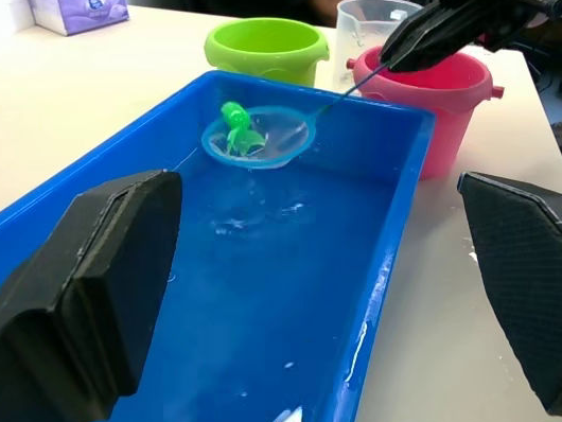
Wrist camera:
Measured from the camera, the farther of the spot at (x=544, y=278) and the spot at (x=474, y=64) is the spot at (x=474, y=64).
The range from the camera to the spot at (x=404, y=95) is 28.8 centimeters.
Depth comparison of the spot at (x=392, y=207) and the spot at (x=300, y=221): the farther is the spot at (x=300, y=221).
